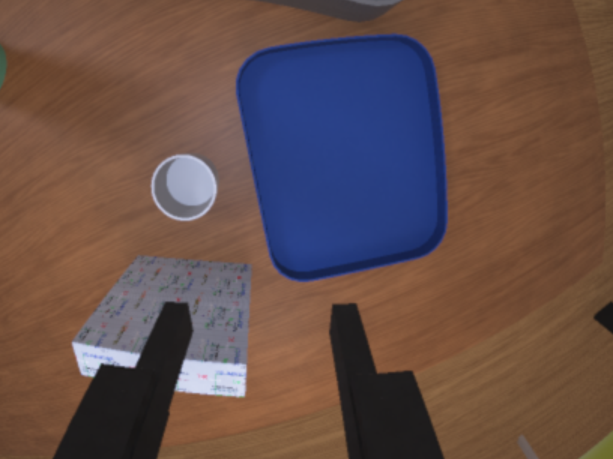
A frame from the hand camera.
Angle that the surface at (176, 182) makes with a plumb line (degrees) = 89
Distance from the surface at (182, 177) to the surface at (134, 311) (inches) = 6
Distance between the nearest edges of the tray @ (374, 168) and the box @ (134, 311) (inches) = 1
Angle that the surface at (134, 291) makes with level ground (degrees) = 90
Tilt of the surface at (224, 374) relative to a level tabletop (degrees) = 0
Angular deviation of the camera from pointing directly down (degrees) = 20
